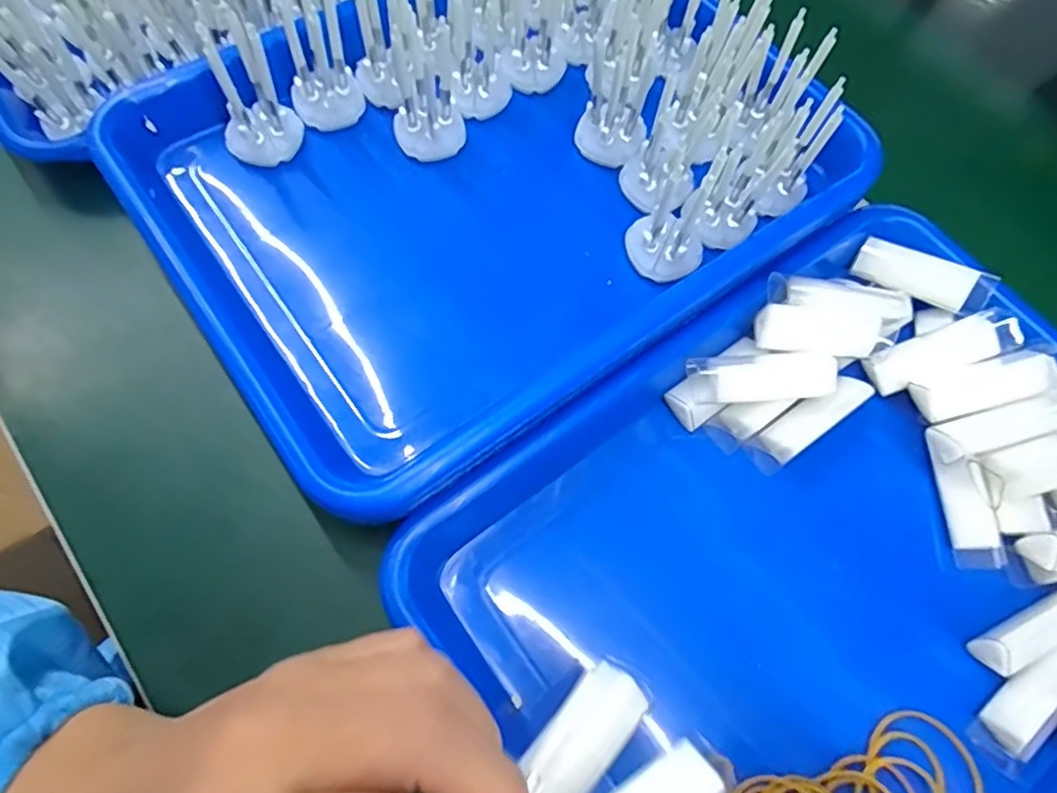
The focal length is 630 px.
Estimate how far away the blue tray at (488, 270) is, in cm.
32.5
